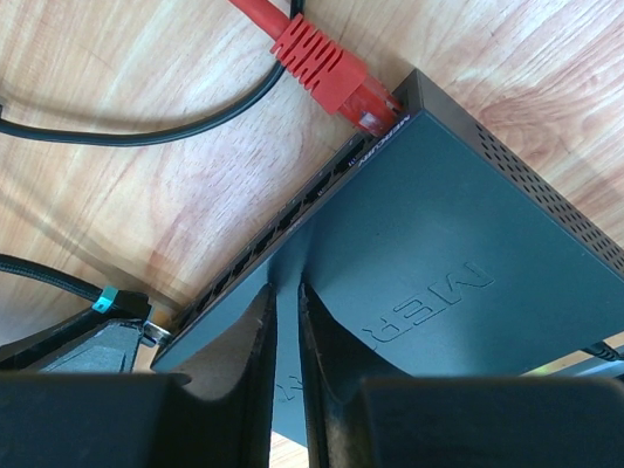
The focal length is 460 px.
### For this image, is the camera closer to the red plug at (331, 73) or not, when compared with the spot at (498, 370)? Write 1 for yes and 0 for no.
1

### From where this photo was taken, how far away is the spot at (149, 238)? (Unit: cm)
17.5 cm.

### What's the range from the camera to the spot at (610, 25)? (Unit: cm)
11.0 cm.

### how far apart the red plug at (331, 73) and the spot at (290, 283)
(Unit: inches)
2.6 in.

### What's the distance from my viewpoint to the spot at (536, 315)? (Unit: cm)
14.1 cm.

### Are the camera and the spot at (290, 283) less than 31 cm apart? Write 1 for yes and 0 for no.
1

